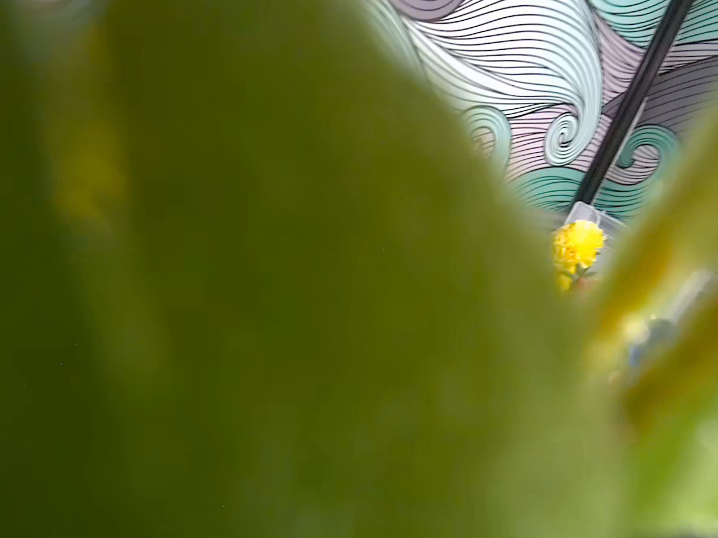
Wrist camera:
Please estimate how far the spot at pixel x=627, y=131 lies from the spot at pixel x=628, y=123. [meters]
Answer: 0.013 m
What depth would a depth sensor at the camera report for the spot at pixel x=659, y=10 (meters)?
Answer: 0.705 m
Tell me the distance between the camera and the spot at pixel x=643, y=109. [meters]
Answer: 0.750 m
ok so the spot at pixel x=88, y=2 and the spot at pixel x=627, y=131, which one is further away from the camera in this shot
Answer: the spot at pixel x=627, y=131
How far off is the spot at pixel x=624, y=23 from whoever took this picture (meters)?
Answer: 0.692 m
